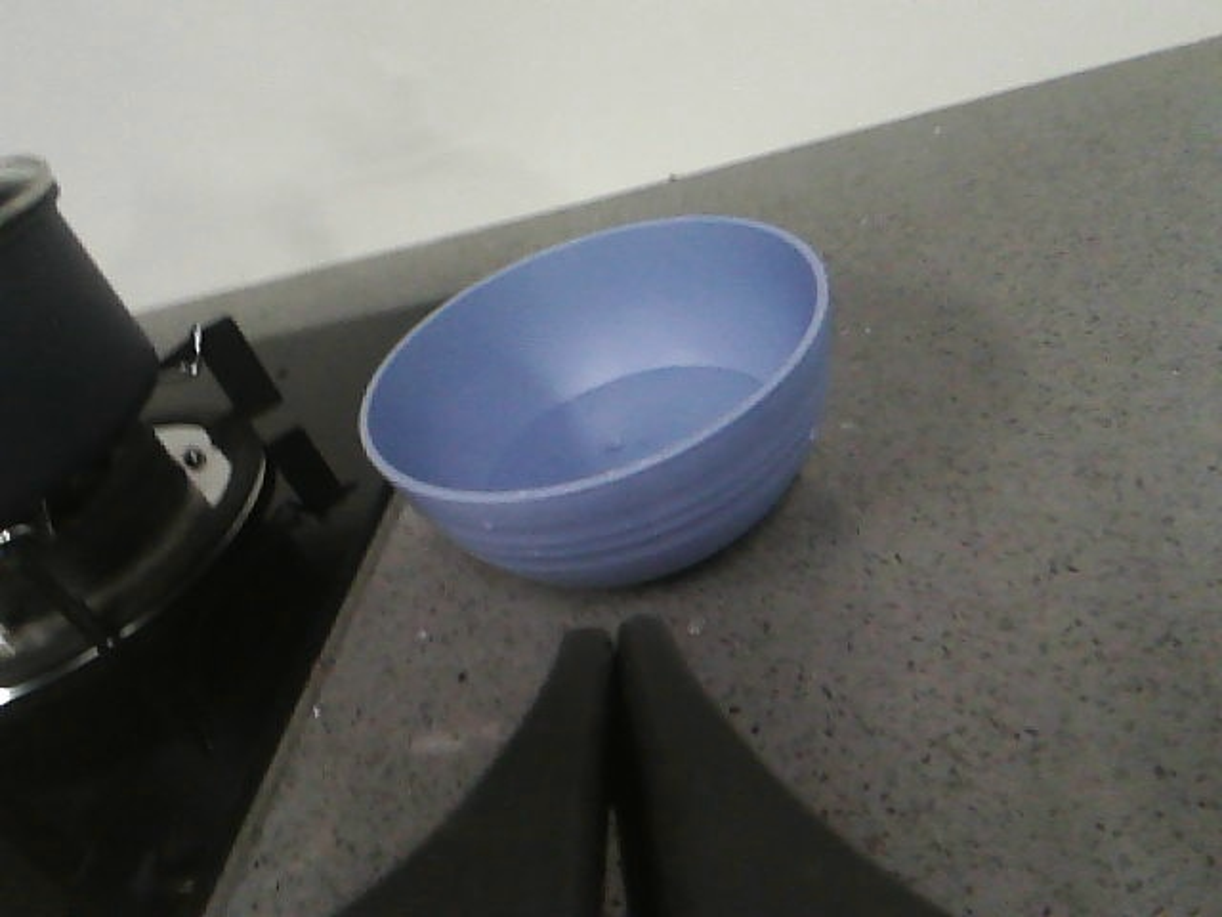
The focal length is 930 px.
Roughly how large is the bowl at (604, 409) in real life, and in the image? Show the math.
Physical size ≈ 12.5 cm
Opposite edges: (416, 507), (829, 300)
Size in pixels = sqrt((829 - 416)^2 + (507 - 300)^2) = 462 px
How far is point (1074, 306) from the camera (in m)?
0.341
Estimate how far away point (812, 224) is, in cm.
45.0
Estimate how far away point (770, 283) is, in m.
0.305
